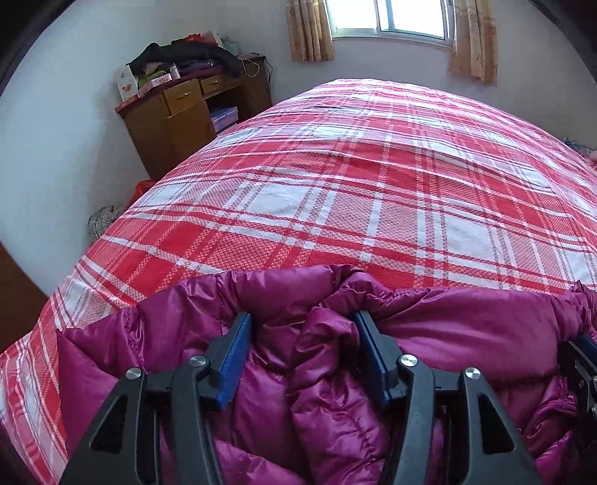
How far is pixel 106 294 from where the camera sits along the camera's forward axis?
13.7 centimetres

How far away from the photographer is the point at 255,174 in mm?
217

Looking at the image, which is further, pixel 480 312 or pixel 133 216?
pixel 133 216

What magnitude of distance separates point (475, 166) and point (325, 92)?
20.00 inches

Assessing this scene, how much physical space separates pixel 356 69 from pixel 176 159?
1.418 m

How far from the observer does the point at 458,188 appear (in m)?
0.177

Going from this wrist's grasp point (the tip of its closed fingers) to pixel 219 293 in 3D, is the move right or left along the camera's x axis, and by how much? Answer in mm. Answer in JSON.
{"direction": "left", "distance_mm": 41}

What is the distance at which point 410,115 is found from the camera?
337mm

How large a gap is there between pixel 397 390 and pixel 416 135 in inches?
12.68

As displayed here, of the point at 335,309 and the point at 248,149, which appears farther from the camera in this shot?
the point at 248,149

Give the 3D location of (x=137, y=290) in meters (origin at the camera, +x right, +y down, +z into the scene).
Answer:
(-0.122, 0.026, 0.138)

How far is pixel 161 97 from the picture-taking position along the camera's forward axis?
2.663 feet

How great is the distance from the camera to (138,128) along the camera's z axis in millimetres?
1015

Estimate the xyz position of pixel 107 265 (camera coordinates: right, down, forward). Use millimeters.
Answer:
(-188, 9, 164)

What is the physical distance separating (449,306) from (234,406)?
112 millimetres

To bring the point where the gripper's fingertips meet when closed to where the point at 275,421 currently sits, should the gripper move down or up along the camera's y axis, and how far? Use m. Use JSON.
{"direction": "down", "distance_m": 0.031}

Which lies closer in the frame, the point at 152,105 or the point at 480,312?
the point at 480,312

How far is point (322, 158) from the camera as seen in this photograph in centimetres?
22.4

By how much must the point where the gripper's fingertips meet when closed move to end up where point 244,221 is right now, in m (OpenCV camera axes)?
(-0.043, -0.061, 0.040)

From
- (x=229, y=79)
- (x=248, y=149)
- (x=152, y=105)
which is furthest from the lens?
(x=229, y=79)

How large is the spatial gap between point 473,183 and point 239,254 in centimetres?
24.0

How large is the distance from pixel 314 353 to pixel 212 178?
0.213 m

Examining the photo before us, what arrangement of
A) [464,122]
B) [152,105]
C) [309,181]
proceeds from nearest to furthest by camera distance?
[309,181]
[464,122]
[152,105]

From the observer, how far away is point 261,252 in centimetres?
14.9

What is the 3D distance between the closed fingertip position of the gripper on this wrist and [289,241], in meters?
0.050

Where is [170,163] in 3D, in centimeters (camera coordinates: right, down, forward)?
(-80.1, -57.0, 117.0)

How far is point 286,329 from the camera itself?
0.340ft
